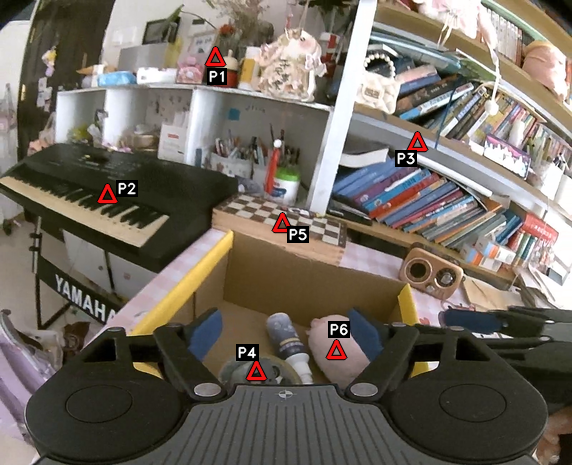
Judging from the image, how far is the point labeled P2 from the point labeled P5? Around 43.9 centimeters, point to point.
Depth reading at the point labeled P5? That's 55.6 centimeters.
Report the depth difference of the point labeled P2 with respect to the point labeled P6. It's 25.4 centimeters deeper.
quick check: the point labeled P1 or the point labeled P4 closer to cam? The point labeled P4, it seems.
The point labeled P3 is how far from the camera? 67.3 centimeters.
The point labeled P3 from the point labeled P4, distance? It comes to 73.5 centimeters.
